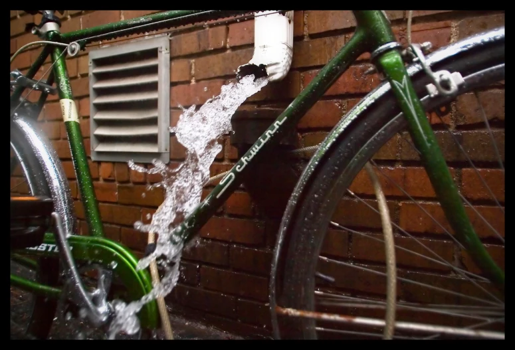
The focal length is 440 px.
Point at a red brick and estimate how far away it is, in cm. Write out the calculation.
Position in the image: (401, 255)
Endpoints: (353, 246), (451, 255)
Span in the image = sqrt((451 - 353)^2 + (255 - 246)^2) = 98 px
Actual span: about 20.1 cm
Depth = focal length * actual span / span in the image = 440 * 20.1 / 98 = 90.2 cm
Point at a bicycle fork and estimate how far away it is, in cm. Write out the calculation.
Position in the image: (434, 150)
Endpoints: (390, 42), (502, 291)
Span in the image = sqrt((502 - 390)^2 + (291 - 42)^2) = 273 px
Actual span: about 38.8 cm
Depth = focal length * actual span / span in the image = 440 * 38.8 / 273 = 62.5 cm
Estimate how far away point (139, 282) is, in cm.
75.0
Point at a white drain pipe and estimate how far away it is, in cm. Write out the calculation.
Position in the image: (272, 44)
Endpoints: (270, 81), (274, 10)
Span in the image = sqrt((274 - 270)^2 + (81 - 10)^2) = 71 px
Actual span: about 14.7 cm
Depth = focal length * actual span / span in the image = 440 * 14.7 / 71 = 91.1 cm
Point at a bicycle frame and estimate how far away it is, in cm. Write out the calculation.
Position in the image: (290, 117)
Endpoints: (11, 97), (436, 143)
Span in the image = sqrt((436 - 11)^2 + (143 - 97)^2) = 427 px
Actual span: about 68.9 cm
Depth = focal length * actual span / span in the image = 440 * 68.9 / 427 = 71.0 cm
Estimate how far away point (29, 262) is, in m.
0.889
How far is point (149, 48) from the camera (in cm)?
112.9
